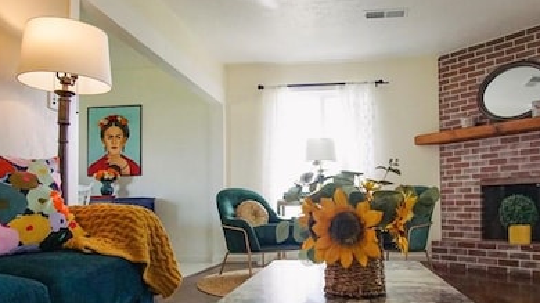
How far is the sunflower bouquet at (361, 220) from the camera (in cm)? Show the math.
Edge pixels: (299, 216), (413, 216)
Real size ≈ 24.6 cm
Apparent size = 413 - 299 = 114 px
Focal length ≈ 430 px
Distance = focal length · real size / apparent size = 430 · 24.6 / 114 = 92.8 cm
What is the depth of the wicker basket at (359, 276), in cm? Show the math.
Edge pixels: (324, 283), (385, 278)
Real size ≈ 14.4 cm
Apparent size = √((385 - 324)² + (283 - 278)²) = 61 px
Distance = focal length · real size / apparent size = 430 · 14.4 / 61 = 101.5 cm
